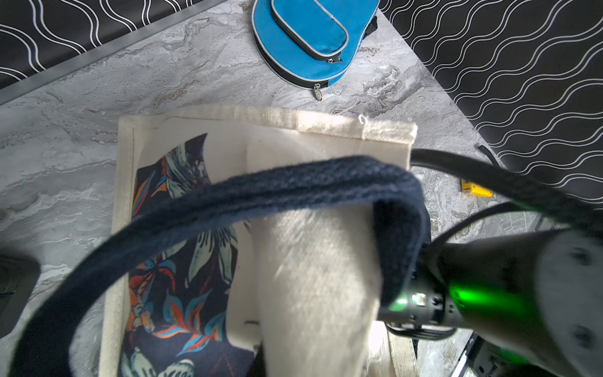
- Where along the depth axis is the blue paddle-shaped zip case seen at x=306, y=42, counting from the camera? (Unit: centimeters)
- 35.7cm
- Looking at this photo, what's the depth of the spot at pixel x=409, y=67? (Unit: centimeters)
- 45.9cm
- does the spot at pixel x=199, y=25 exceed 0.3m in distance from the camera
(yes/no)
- yes
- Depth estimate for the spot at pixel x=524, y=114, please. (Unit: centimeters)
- 42.9cm
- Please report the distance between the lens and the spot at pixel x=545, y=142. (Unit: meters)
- 0.428m
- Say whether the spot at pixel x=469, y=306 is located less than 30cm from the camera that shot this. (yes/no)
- yes
